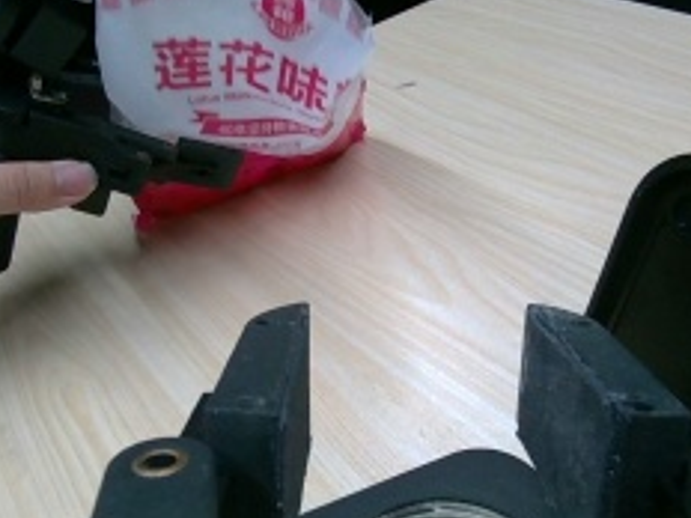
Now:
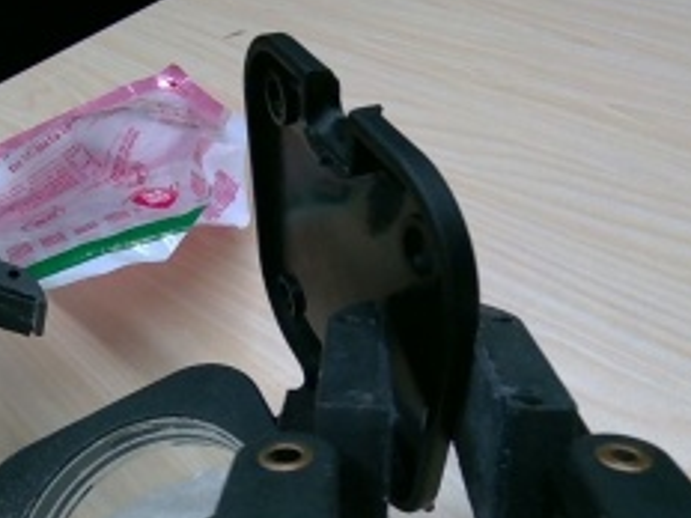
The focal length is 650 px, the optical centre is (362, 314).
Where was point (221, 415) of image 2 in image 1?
[510, 508]
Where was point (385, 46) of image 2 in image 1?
[563, 110]
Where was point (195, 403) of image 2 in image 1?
[479, 491]
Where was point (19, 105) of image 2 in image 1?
hidden
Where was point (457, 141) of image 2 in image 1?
hidden
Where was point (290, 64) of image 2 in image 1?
out of view
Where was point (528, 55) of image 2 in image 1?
out of view
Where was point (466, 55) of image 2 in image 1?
[650, 126]
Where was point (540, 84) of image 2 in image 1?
out of view
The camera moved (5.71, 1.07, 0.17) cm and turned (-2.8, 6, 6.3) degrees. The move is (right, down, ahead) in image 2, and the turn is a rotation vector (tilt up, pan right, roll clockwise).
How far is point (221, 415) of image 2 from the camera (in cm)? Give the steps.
Match in image 1: (510, 508)
Lens distortion: small
With the camera's turn undone = (510, 508) rotated by (2.8, -6, -6.3) degrees = (456, 457)
Shift in x = 456 - 221 = 235 px
Pixels from centre = 456 - 362 = 94 px
Depth = (focal length · move right - pixels from centre · move ahead) / shift = (650 · 5.71 - 94 · 0.17) / 235 = (3711.5 - 15.98) / 235 = 3695.52 / 235 = 15.7 cm
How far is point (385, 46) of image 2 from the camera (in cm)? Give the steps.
Match in image 1: (563, 110)
Lens distortion: small
With the camera's turn undone = (563, 110) rotated by (2.8, -6, -6.3) degrees = (469, 63)
Shift in x = 469 - 385 = 84 px
Pixels from centre = 469 - 362 = 107 px
Depth = (focal length · move right - pixels from centre · move ahead) / shift = (650 · 5.71 - 107 · 0.17) / 84 = (3711.5 - 18.19) / 84 = 3693.31 / 84 = 44.0 cm
